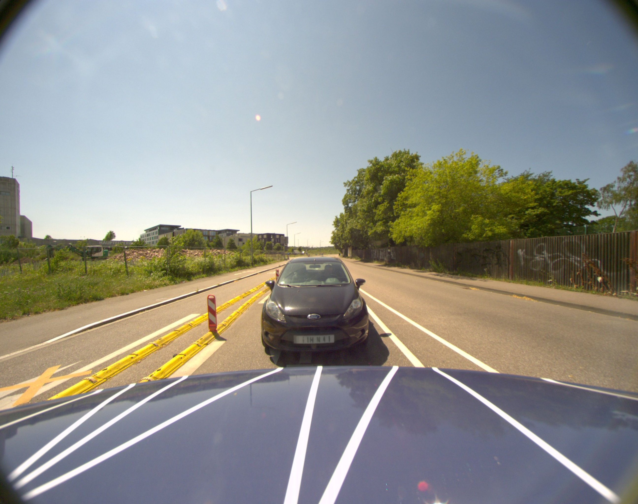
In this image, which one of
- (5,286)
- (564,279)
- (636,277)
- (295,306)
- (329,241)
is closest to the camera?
(295,306)

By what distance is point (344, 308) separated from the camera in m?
3.25

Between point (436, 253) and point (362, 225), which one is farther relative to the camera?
point (362, 225)

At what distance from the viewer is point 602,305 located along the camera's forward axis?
262 inches

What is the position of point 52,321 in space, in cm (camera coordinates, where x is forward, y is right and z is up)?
(571, -683, -170)

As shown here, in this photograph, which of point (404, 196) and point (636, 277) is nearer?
point (636, 277)

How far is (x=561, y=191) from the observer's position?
141ft

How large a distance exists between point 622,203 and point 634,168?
271 inches

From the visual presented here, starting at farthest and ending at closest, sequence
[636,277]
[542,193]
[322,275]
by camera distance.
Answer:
1. [542,193]
2. [636,277]
3. [322,275]

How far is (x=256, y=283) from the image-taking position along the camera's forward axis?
12.6 meters

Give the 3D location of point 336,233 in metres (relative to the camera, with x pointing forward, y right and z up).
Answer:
(61.68, 4.43, 5.90)

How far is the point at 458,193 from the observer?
14.5m

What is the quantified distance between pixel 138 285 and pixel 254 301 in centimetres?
628

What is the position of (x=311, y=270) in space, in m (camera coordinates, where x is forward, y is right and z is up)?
(4.61, -0.19, -0.32)

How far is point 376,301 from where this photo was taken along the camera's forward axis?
299 inches

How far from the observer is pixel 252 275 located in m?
17.2

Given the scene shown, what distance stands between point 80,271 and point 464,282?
2222cm

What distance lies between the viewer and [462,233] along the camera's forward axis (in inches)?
612

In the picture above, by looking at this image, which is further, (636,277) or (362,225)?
(362,225)

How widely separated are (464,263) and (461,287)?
4.09m

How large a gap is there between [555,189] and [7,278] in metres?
73.9

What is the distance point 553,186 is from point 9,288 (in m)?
71.1

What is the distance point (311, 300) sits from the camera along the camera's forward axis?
11.2ft
